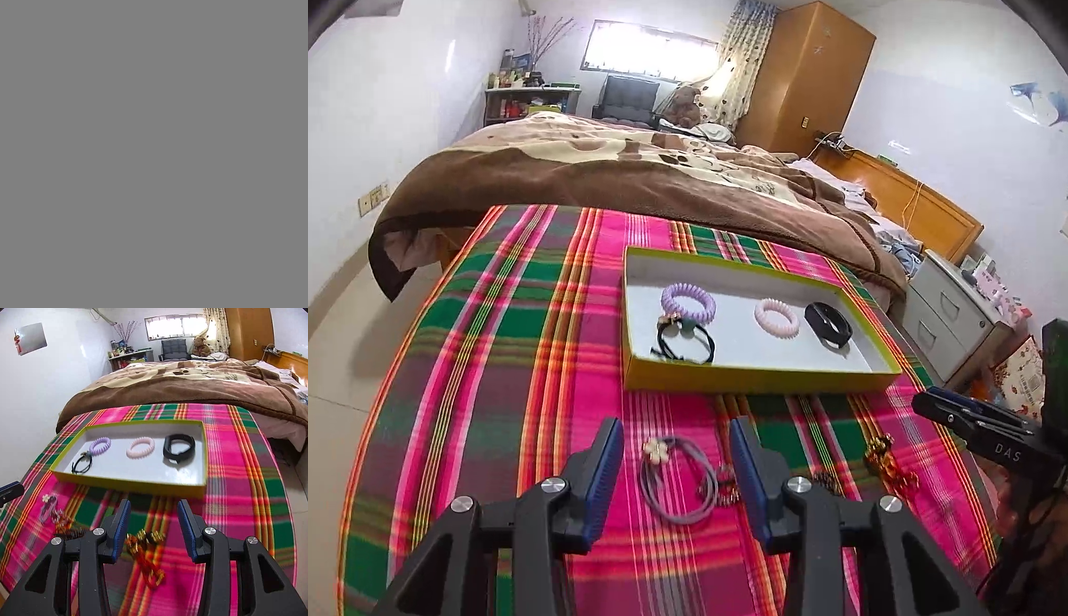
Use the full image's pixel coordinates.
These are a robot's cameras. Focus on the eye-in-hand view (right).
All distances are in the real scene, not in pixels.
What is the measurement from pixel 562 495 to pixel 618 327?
0.20 meters

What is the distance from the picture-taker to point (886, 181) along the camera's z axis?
154.1 cm

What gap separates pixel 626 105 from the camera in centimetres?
229.2

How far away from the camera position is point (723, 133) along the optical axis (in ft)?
8.17

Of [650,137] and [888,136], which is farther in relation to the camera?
[888,136]

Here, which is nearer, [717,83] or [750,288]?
[750,288]

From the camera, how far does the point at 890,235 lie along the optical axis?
1215 millimetres

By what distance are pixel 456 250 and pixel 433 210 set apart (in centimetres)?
18.6

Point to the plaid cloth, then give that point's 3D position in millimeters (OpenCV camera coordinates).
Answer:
[502,344], at (-140, 24, 208)

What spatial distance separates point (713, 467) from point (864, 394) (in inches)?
7.64

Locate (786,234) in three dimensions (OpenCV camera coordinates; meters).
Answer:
(0.272, -0.208, 0.834)

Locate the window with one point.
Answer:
(649,48)

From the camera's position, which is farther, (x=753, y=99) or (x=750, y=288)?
(x=753, y=99)

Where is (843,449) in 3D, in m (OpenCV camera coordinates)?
(0.129, 0.113, 0.218)

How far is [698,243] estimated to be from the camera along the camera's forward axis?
1.410 feet

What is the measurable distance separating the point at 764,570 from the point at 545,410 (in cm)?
16.8

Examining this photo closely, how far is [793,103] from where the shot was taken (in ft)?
6.24

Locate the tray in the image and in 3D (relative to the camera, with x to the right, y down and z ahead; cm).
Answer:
(759, 381), at (5.4, 5.5, 22.8)

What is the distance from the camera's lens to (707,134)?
241.3cm

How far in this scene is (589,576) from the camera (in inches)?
4.27
